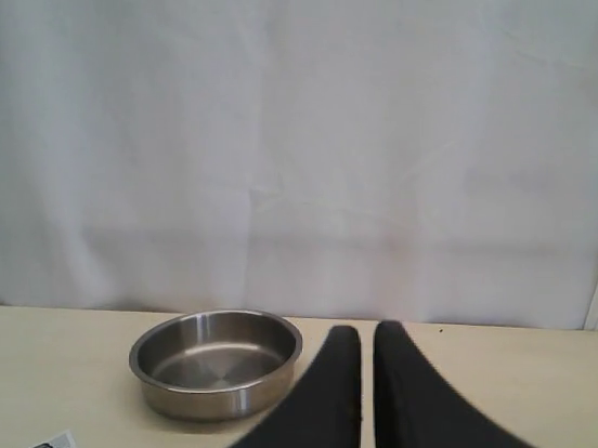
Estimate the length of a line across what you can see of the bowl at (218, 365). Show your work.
Physical span: about 16.1 cm
Opposite edges: (130, 365), (293, 365)
Apparent span = 293 - 130 = 163 px
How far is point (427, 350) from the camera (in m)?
0.67
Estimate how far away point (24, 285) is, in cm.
75.0
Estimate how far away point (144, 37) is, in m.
0.62
